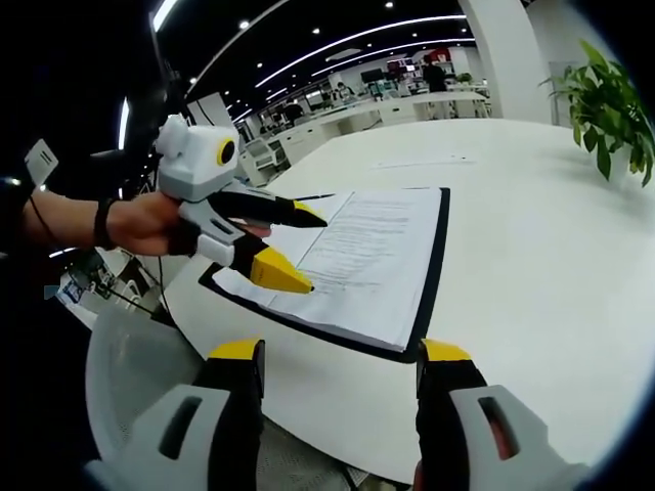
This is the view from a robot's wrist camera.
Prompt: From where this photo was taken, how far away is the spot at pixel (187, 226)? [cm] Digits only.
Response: 15.2

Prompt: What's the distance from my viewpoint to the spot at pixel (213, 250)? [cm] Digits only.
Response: 14.9

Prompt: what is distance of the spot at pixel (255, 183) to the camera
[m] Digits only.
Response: 3.545

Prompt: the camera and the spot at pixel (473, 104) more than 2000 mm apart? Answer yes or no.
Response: Yes

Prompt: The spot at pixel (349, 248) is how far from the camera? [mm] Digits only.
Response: 316

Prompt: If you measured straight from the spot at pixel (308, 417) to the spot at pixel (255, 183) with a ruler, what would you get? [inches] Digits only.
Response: 153.6

